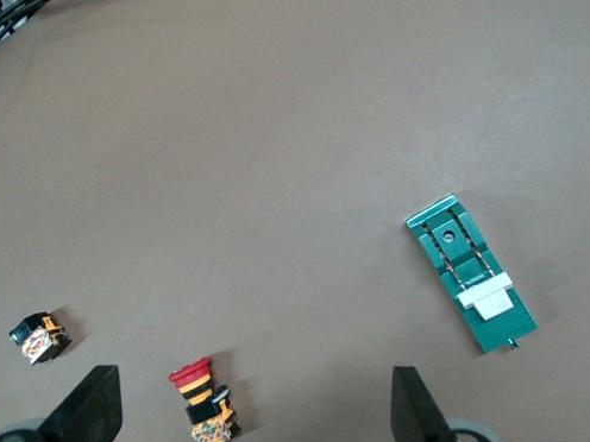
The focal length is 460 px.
From this vantage point, how far off is the point at (370, 194)? [inches] -> Close to 16.0 inches.
Estimate how far from the lens the point at (211, 90) is. [inches] -> Depth: 17.9 inches.
Which is further off, the point at (315, 304) or the point at (100, 80)? -> Probably the point at (100, 80).
How far is the point at (100, 80) located from the point at (211, 90)? [inches] -> About 5.2 inches, straight-line.
Please report the distance between the lens and the point at (363, 87). [inches] -> The camera is 16.4 inches from the point at (363, 87).
What is the distance between the point at (370, 194) and the point at (552, 100), measured point to point? [inches] -> Looks like 6.5 inches.
Find the depth of the point at (538, 206). [inches] -> I'd say 14.6 inches.
Check whether the distance from the camera to the point at (552, 100) exceeds 5.9 inches. -> yep
